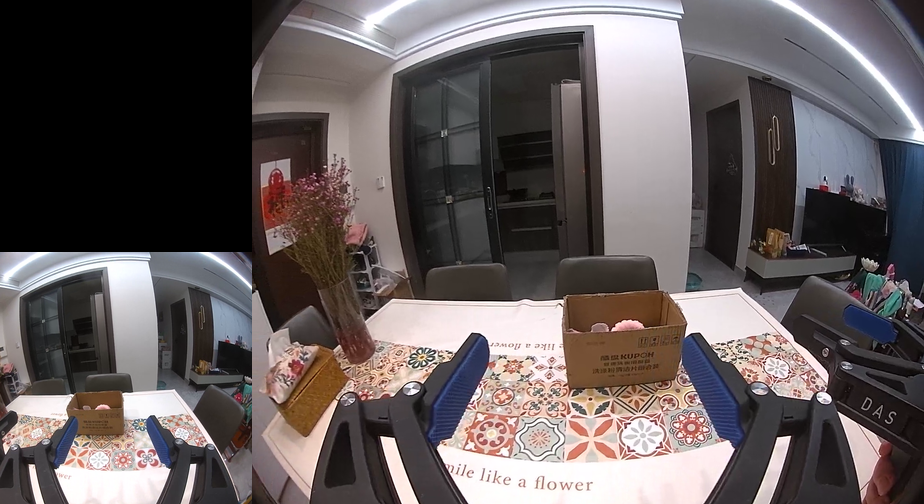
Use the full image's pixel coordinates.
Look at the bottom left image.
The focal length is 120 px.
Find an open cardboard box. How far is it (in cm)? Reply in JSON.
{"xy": [99, 425], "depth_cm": 47.8}
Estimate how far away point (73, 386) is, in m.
1.937
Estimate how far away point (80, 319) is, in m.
3.233
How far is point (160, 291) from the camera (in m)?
2.565
